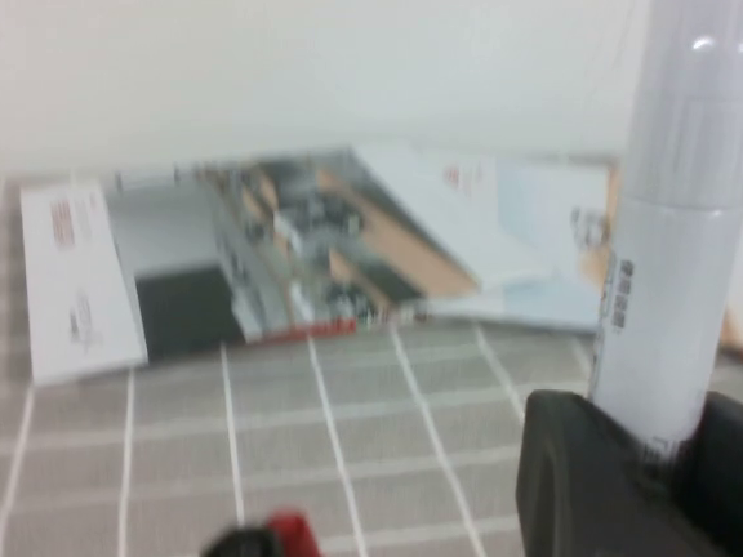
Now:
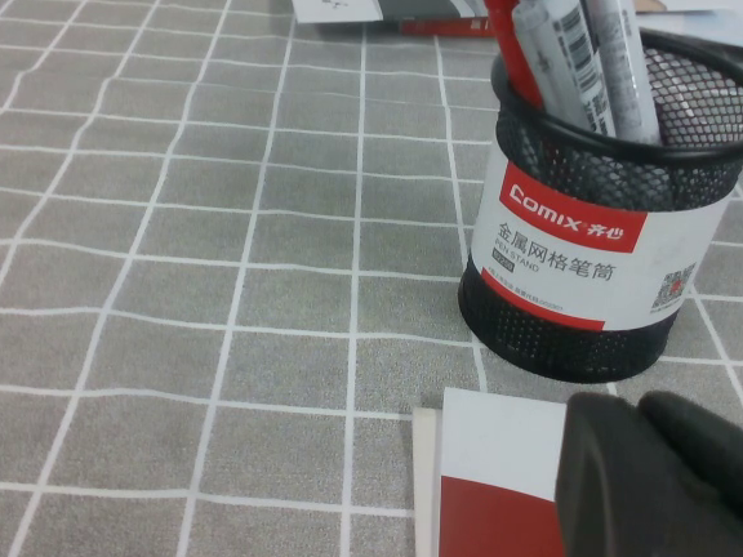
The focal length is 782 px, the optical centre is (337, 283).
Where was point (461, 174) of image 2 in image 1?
out of view
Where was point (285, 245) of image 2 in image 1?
out of view
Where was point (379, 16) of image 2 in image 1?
[145, 351]
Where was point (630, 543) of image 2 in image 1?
on the gripper
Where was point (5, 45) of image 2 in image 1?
out of view
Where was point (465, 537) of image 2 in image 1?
out of view
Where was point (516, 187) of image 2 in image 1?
out of view
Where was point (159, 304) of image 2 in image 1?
out of view
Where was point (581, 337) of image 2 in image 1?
out of view
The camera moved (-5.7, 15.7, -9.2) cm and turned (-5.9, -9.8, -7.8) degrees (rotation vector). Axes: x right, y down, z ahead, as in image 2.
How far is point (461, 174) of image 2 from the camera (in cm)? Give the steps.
In image 1: out of view, so can't triangulate
Depth by eye ~ 40.6 cm
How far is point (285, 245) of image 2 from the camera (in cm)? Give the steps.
In image 1: out of view, so can't triangulate
Depth by eye ~ 35.4 cm
